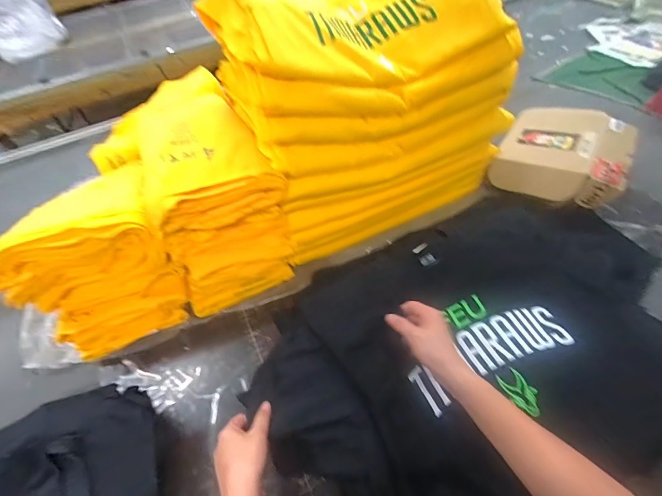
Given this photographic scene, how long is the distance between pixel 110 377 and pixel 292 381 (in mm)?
392

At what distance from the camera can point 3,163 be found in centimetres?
115.8

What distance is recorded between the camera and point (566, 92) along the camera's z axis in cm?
105.5

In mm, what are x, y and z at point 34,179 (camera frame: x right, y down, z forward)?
(-1115, -256, 1167)

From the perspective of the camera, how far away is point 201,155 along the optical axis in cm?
54.6

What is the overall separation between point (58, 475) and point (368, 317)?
45.1 centimetres

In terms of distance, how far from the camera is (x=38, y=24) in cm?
186.0

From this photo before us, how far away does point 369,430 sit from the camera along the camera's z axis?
43.5 centimetres

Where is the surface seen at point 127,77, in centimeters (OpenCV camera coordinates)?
(-104.2, -87.4, 158.7)

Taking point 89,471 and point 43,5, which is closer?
point 89,471

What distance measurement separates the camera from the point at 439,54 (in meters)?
0.569

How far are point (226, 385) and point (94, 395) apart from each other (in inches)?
7.76

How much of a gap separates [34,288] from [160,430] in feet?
1.035

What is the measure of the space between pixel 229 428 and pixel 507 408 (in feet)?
1.146

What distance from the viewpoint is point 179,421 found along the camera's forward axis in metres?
0.543

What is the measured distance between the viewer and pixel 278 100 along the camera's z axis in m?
0.478

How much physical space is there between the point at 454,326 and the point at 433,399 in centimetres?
12.1

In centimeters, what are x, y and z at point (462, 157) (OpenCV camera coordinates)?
(32.0, -22.2, 76.0)

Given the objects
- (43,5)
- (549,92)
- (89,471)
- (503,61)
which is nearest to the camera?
(89,471)

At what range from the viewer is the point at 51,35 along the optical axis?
76.02 inches

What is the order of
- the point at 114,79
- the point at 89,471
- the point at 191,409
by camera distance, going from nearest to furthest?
the point at 89,471
the point at 191,409
the point at 114,79

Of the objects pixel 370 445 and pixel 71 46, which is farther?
pixel 71 46

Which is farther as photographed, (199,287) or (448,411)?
(199,287)
